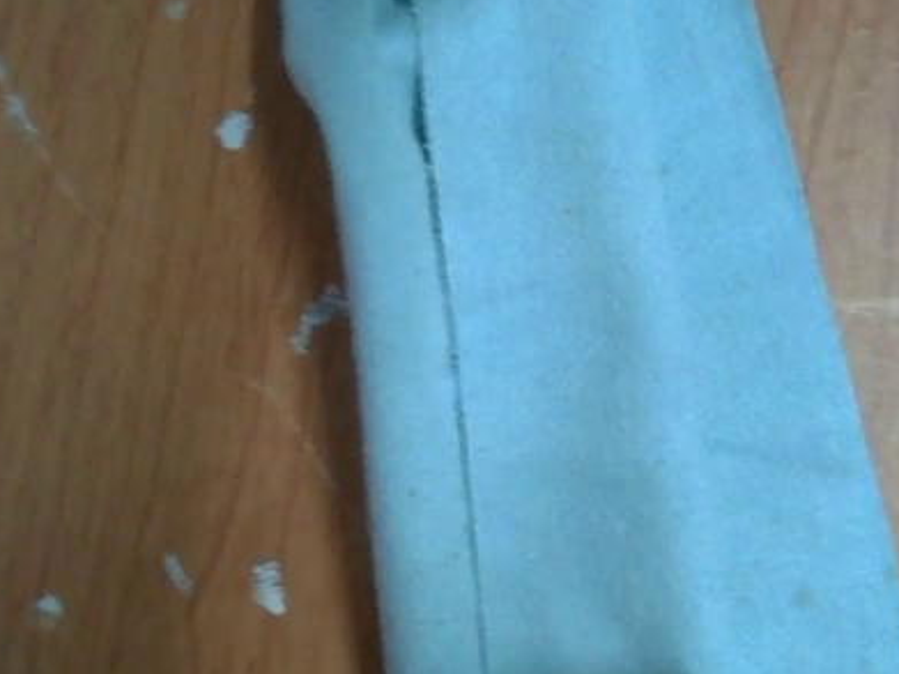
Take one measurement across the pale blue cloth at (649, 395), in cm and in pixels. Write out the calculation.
Actual size ≈ 5.7 cm
Edge pixels: (366, 435), (844, 368)
Apparent size = √((844 − 366)² + (435 − 368)²) = 483 px
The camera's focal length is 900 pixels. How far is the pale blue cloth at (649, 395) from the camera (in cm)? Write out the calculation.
Distance from the camera = focal length × actual size ÷ apparent size = 900 × 5.7 ÷ 483 = 10.6 cm
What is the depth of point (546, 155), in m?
0.11
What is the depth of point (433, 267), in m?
0.11
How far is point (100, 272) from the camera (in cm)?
11.2
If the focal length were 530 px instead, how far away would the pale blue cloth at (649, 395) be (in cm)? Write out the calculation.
Distance from the camera = focal length × actual size ÷ apparent size = 530 × 5.7 ÷ 483 = 6.3 cm
